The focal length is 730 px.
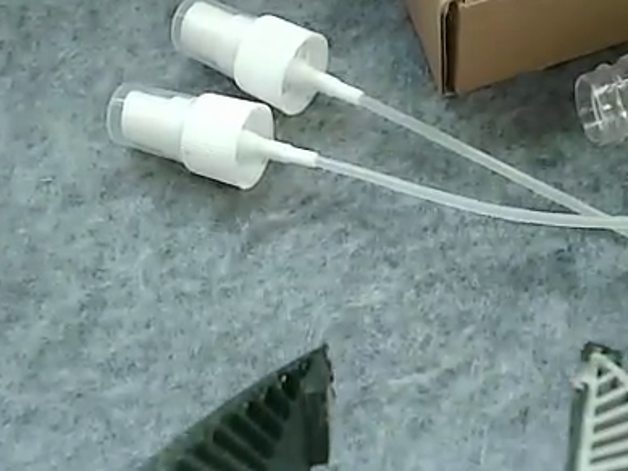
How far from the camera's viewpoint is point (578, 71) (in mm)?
199

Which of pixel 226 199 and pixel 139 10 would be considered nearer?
pixel 226 199

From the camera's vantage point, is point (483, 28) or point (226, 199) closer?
point (483, 28)

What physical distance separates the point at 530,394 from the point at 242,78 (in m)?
0.111

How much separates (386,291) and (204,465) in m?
0.095

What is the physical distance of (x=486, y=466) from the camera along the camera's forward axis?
0.169 metres

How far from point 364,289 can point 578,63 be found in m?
0.086

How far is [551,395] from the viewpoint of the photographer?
0.564 feet

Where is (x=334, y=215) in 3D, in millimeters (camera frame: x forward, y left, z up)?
(197, -6, 5)

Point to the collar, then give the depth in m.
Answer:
[288, 60], 0.192 m

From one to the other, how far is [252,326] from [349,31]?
0.092 meters

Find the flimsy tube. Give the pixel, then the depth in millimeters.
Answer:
(462, 202), 188 millimeters

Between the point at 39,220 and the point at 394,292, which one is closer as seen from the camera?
the point at 394,292

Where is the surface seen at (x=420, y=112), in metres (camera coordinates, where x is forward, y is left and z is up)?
(0.204, -0.030, 0.034)

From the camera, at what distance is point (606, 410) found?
111mm

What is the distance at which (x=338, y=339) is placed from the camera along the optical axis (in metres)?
0.185

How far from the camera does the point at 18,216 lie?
0.213 meters

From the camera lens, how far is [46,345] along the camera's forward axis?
19.8cm

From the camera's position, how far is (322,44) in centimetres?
20.1
